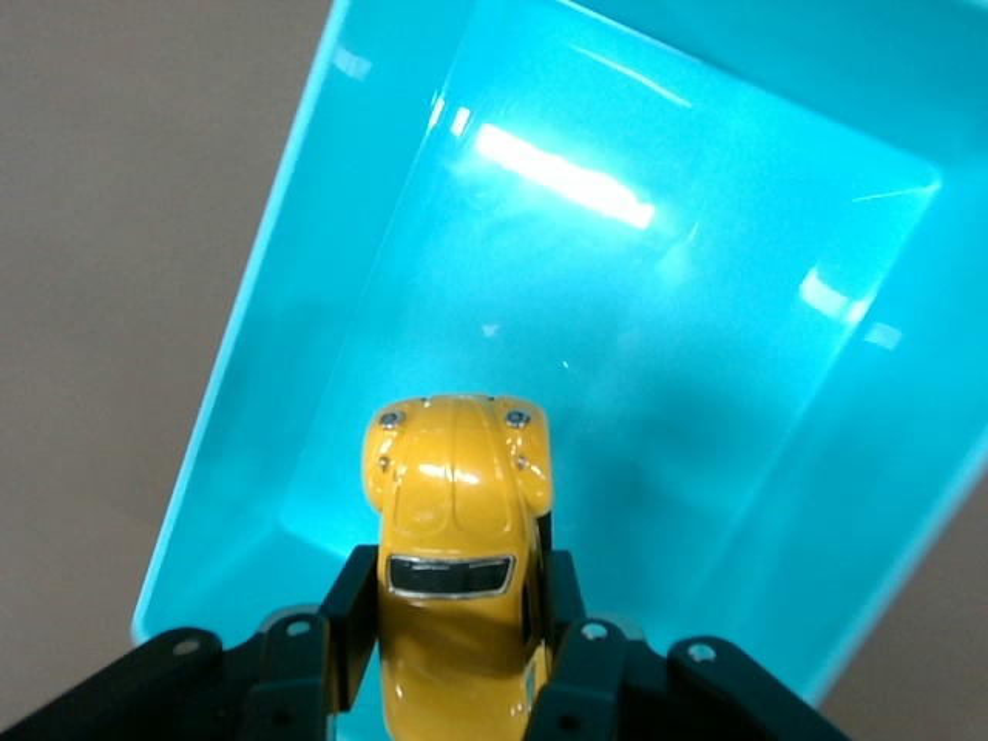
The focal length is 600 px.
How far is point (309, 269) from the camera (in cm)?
23.8
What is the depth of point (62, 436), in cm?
33.3
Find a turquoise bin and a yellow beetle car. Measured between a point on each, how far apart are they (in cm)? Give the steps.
Turquoise bin: pixel (247, 417), depth: about 24.5 cm
Yellow beetle car: pixel (456, 558), depth: about 13.5 cm
Difference in the image plane: about 9.7 cm
Depth difference = 24.5 - 13.5 = 11.0 cm
Total distance = sqrt(difference in the image plane^2 + depth difference^2) = sqrt(9.7^2 + 11.0^2) = 14.7 cm
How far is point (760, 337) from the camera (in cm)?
27.9
